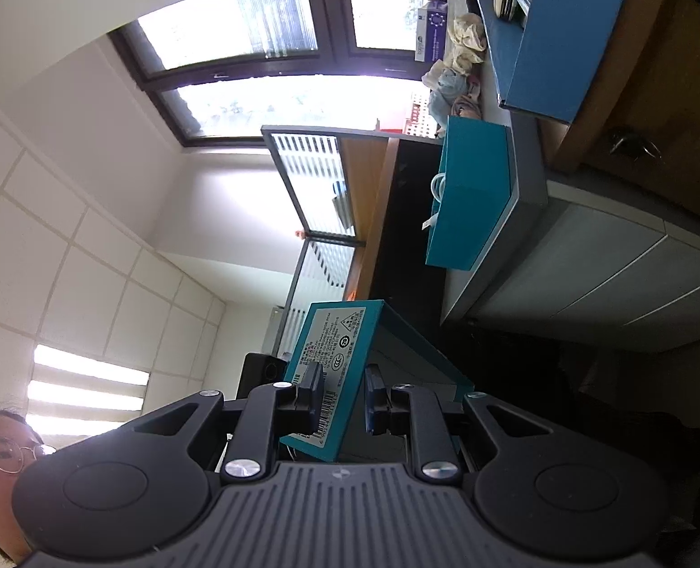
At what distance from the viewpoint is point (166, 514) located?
0.039 meters

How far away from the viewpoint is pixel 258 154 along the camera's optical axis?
2.363 meters

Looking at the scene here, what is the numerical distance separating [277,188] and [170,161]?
3.340 ft

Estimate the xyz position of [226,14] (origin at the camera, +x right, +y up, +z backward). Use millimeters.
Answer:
(-647, 1440, -1263)

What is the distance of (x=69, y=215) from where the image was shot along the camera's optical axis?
1.461 metres

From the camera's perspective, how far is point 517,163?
22.4cm

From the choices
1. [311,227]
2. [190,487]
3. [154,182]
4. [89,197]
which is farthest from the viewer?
[154,182]

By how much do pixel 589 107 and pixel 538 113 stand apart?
37mm

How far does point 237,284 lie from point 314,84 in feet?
5.571

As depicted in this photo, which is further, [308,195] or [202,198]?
[202,198]

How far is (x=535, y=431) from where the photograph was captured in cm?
6.6

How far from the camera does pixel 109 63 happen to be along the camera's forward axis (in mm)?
1433

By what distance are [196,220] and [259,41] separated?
1.393 m

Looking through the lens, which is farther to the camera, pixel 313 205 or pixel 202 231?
pixel 202 231

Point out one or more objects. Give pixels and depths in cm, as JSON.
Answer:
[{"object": "lid", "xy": [333, 344], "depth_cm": 14.1}]

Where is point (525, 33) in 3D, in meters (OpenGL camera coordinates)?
(0.097, 0.138, -0.126)

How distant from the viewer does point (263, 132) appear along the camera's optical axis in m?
0.832

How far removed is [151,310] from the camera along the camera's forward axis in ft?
7.965
